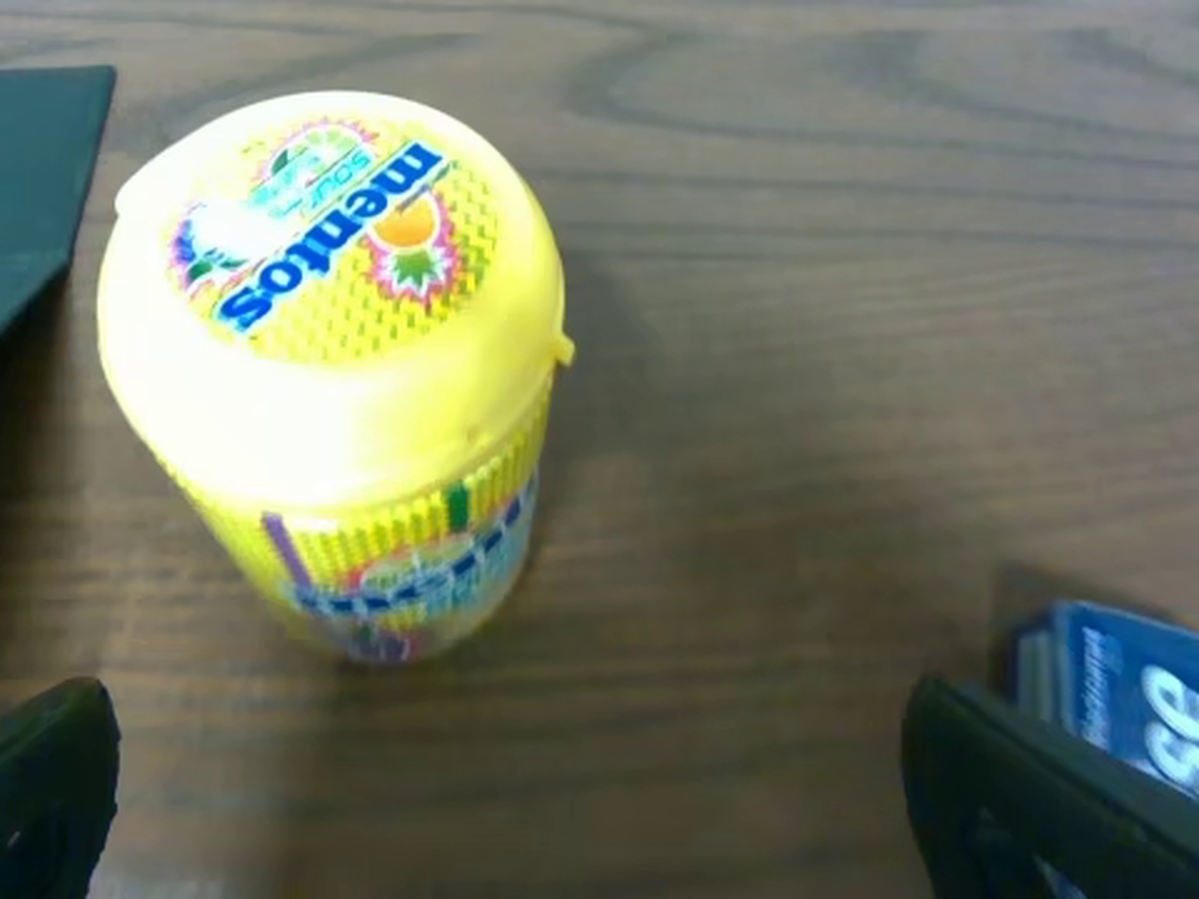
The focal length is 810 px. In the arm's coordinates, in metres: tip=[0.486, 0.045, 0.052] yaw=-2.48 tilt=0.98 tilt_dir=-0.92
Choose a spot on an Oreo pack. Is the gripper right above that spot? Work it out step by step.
Oreo pack: pixel (1152, 690)
Where the gripper would land: (498, 815)
Error right in the picture ≈ 0.112 m
Error up in the picture ≈ 0.017 m
Picture right, in the arm's axes = (cos(yaw), sin(yaw)) = (cos(-2.48), sin(-2.48)) = (-0.789, -0.614)
Picture up, in the arm's axes = (-sin(yaw), cos(yaw)) = (0.614, -0.789)
Move = error right × picture right + error up × picture up = 0.112 × (-0.789, -0.614) + 0.017 × (0.614, -0.789) = (-0.078, -0.082) m
New position = tip + move = (0.486, 0.045) + (-0.078, -0.082) = (0.408, -0.037) m
Distance to move = √((-0.078)² + (-0.082)²) = 0.113 m
Lined up (within 0.02 m)? 0.113 ≥ 0.02, so no
